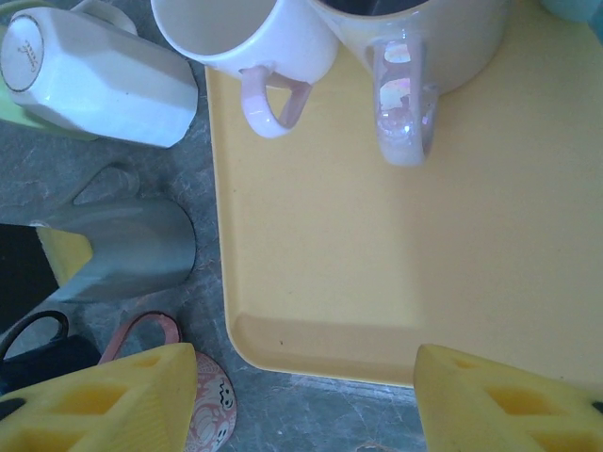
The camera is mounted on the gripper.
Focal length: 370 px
From the wrist camera's view, which side of the green mug at (11, 113) faces away from the gripper: left or right?
Answer: left
Suppose the green mug at (11, 113) stays put and the white-lined mug at (268, 42) is blown away from it. Would the white-lined mug at (268, 42) drift to the right in the photo?
Answer: yes
